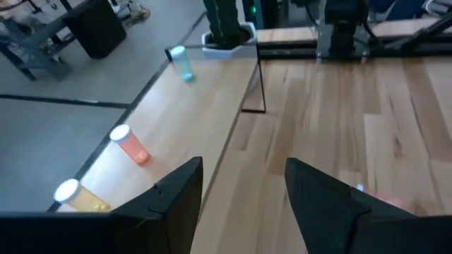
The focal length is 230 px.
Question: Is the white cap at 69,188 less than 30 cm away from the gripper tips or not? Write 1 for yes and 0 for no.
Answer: 1

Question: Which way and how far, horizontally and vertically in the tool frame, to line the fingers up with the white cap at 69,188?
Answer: 18.1 cm to the left / 8.8 cm down

